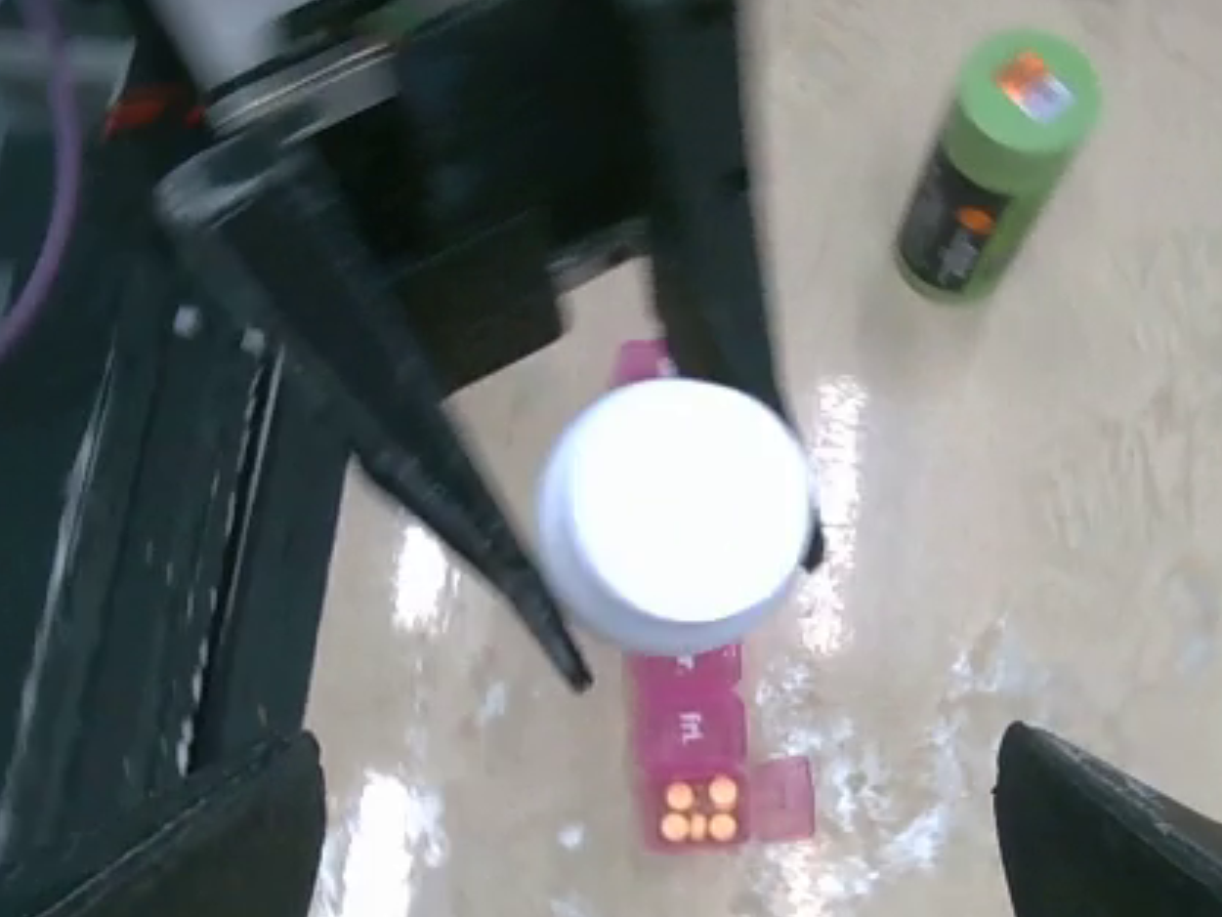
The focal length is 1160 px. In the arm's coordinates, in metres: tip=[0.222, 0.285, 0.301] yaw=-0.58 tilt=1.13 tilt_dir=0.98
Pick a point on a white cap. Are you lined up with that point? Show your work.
White cap: at (675, 481)
Going straight down, the gripper lands at: (644, 859)
Error right in the image ~ 0.004 m
Error up in the image ~ 0.045 m
Image right, in the arm's axes = (cos(yaw), sin(yaw)) = (cos(-0.58), sin(-0.58)) = (0.836, -0.548)
Image up, in the arm's axes = (-sin(yaw), cos(yaw)) = (0.548, 0.836)
Move = error right * image right + error up * image up = 0.004 * (0.836, -0.548) + 0.045 * (0.548, 0.836) = (0.028, 0.035) m
New position = tip + move = (0.222, 0.285) + (0.028, 0.035) = (0.250, 0.320) m
Length of the move = sqrt(0.028**2 + 0.035**2) = 0.045 m
Lined up (within 0.02 m)? 0.045 >= 0.02, so no
